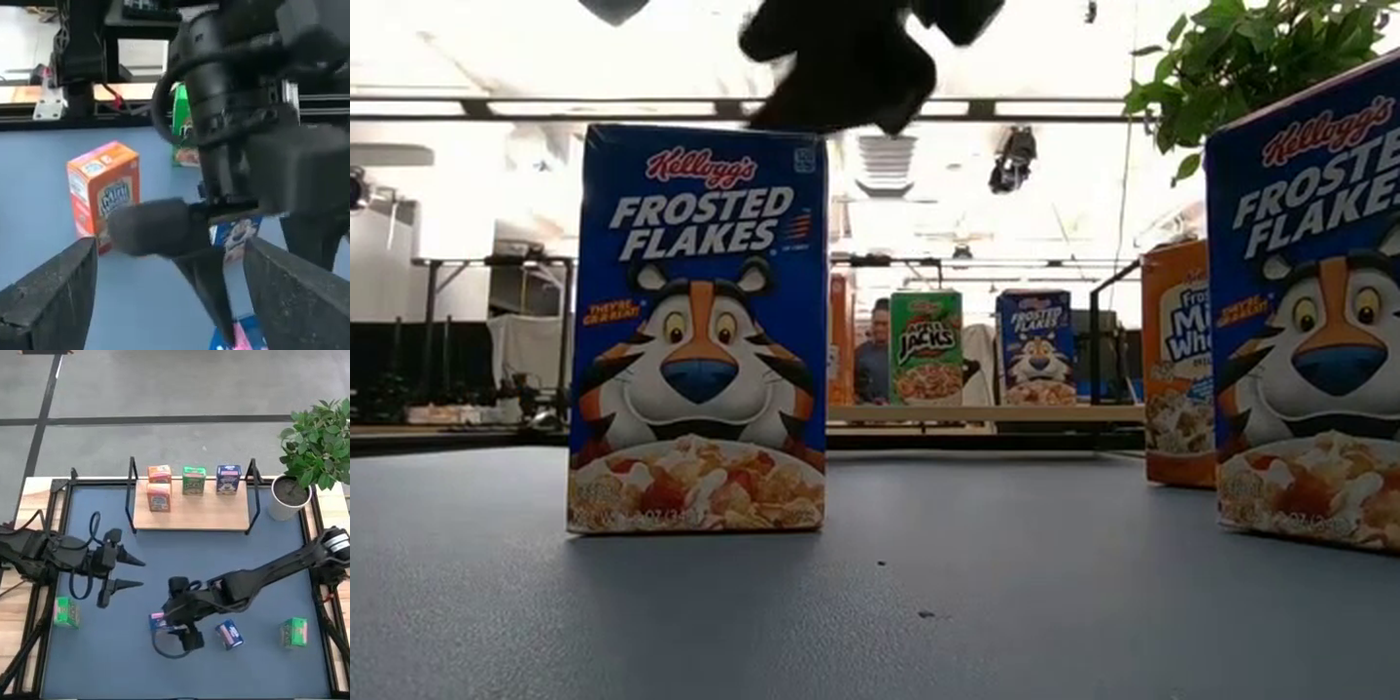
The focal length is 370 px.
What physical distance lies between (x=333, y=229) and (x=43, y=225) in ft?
1.19

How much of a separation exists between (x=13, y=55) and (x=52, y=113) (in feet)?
8.04

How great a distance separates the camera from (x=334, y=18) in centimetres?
16.1

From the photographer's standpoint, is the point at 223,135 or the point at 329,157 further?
the point at 223,135

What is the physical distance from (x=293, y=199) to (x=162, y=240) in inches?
2.74

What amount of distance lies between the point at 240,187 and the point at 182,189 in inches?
13.12

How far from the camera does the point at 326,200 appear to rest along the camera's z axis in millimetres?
180

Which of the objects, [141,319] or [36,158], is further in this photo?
[36,158]

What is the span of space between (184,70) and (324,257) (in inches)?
6.05

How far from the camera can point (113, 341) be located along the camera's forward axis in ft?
1.20

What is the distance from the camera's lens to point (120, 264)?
43.9 cm

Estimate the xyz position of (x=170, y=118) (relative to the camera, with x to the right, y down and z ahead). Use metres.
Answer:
(-0.009, -0.103, 0.687)

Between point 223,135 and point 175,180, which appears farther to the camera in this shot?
point 175,180

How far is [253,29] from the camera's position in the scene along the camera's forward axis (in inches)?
7.71

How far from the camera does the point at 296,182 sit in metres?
0.18

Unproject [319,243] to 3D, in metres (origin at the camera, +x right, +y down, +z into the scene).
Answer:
(0.095, 0.046, 0.251)

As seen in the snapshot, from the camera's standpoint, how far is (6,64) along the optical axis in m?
2.61

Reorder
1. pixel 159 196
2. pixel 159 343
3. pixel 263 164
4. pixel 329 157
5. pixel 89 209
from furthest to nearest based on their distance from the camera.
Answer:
pixel 159 196, pixel 89 209, pixel 159 343, pixel 263 164, pixel 329 157

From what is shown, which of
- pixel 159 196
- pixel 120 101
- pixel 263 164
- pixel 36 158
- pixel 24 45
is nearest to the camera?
pixel 263 164

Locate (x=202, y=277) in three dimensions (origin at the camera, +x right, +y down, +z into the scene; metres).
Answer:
(0.016, 0.061, 0.218)

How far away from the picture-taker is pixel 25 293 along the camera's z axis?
0.218 ft

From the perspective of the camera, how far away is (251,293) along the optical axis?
0.10 meters

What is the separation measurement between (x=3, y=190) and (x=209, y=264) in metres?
0.41
